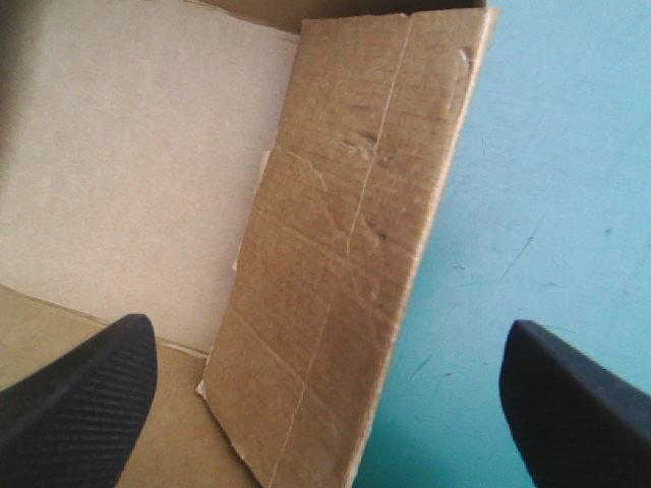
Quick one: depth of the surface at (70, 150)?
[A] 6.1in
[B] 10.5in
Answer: [B]
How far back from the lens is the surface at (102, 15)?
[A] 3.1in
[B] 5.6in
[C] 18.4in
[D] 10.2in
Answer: [D]
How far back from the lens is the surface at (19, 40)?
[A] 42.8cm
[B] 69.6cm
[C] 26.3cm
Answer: [C]
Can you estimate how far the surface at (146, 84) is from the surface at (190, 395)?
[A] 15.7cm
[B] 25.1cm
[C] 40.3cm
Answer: [A]
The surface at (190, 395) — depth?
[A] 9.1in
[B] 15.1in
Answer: [A]
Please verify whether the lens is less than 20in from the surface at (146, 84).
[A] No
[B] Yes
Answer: [B]
